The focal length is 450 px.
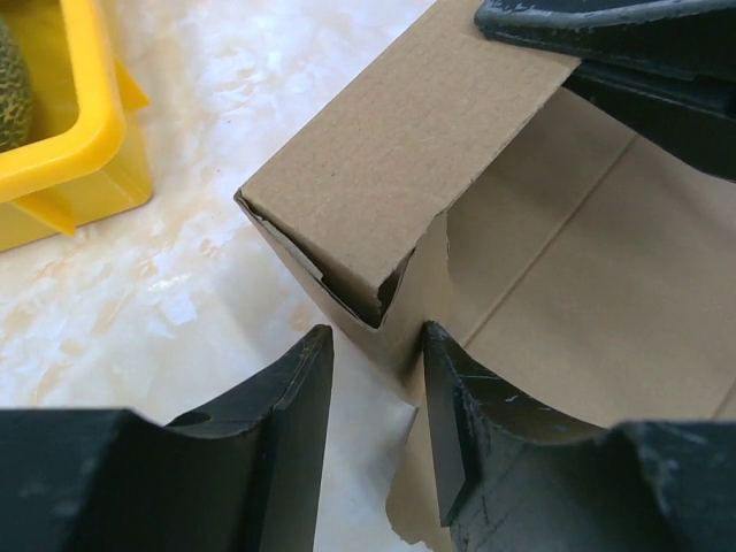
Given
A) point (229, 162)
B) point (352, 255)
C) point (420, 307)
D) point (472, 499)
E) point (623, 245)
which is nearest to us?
point (472, 499)

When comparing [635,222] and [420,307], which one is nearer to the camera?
[420,307]

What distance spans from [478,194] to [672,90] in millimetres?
109

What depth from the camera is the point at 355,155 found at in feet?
0.366

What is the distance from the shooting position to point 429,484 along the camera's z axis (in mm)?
172

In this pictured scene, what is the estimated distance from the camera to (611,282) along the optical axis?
194 mm

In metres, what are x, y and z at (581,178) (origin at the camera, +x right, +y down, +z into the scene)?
(0.098, -0.046, 0.210)

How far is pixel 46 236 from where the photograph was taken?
0.691 feet

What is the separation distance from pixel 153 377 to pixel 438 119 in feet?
0.521

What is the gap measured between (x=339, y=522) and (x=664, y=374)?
5.59 inches

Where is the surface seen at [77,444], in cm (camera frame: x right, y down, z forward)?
(-2.2, 1.3, 3.3)

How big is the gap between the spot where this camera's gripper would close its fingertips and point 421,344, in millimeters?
21

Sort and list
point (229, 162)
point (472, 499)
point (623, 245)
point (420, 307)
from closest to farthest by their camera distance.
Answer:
point (472, 499), point (420, 307), point (623, 245), point (229, 162)

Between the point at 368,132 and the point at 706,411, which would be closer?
the point at 368,132

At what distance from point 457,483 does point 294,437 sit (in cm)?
3.2

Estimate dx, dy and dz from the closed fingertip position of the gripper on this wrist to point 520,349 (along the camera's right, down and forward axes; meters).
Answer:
(0.060, 0.011, 0.038)

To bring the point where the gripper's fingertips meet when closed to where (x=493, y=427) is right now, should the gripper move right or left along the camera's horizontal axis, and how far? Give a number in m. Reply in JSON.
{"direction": "right", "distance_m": 0.017}

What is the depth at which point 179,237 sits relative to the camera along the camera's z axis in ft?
0.693

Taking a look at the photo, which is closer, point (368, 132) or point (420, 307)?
point (368, 132)

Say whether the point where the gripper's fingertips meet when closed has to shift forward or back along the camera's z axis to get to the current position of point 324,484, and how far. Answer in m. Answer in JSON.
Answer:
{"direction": "forward", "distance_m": 0.025}

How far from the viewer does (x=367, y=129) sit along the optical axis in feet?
0.375

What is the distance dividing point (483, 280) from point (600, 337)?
0.176ft

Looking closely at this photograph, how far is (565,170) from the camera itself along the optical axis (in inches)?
8.34

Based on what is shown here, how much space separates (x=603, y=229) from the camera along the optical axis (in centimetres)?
20.2

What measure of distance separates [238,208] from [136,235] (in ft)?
0.165

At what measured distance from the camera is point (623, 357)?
184 mm

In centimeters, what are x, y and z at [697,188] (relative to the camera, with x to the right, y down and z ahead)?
(15.0, -4.1, 20.6)
